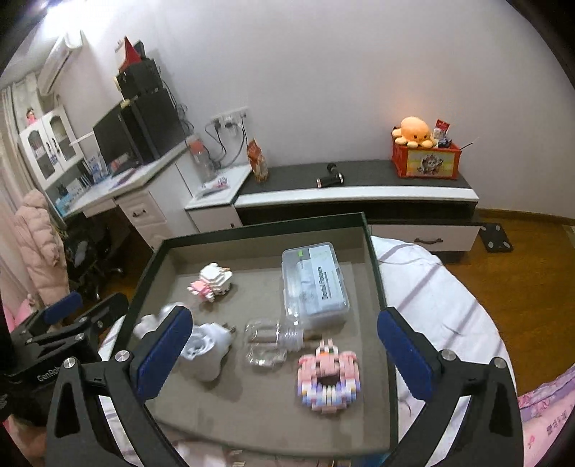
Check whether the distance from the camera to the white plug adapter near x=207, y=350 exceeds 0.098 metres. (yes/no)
yes
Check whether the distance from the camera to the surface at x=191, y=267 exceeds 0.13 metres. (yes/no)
yes
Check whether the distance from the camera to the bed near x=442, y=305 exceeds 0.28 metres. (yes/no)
no
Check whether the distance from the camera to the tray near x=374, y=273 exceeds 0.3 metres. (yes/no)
no
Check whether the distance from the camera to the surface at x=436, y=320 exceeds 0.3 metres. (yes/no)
no
